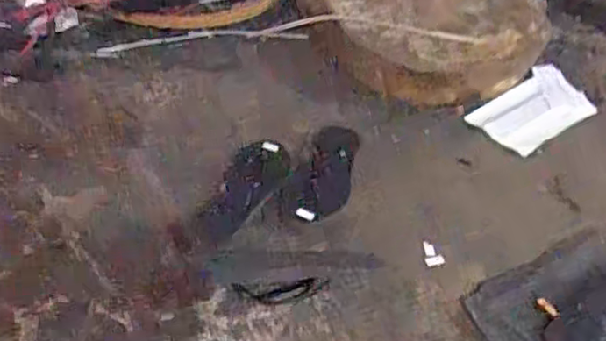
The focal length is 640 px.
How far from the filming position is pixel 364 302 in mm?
820

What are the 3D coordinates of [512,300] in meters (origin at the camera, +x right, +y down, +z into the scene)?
(0.259, 0.163, 0.816)

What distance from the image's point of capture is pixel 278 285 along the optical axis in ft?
2.71

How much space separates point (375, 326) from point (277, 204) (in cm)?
23.3

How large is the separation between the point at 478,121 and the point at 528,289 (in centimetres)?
36.5

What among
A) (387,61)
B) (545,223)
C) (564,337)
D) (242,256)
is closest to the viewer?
(564,337)

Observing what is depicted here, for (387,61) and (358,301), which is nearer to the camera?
(358,301)

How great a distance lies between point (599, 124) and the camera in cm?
113.2

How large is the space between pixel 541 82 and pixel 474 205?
0.31m

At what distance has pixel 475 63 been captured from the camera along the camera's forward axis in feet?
3.76

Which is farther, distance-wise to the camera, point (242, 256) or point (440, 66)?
point (440, 66)

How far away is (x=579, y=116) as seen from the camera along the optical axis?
1139 millimetres

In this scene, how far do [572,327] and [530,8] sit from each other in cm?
76.0

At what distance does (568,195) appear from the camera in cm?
105.2

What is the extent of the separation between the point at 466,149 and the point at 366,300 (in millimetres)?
388

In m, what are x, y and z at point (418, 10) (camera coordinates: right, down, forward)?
(0.250, -0.352, 1.444)

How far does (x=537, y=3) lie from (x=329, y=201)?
70.1 cm

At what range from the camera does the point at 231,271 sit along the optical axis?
0.85 m

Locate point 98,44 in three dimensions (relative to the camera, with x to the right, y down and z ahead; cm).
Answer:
(-40.2, -24.7, 122.4)

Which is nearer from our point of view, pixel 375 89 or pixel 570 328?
pixel 570 328

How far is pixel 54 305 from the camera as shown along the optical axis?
0.79 metres

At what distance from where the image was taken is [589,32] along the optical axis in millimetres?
1440

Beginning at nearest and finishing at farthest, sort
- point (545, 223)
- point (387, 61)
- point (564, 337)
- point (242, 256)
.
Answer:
1. point (564, 337)
2. point (242, 256)
3. point (545, 223)
4. point (387, 61)
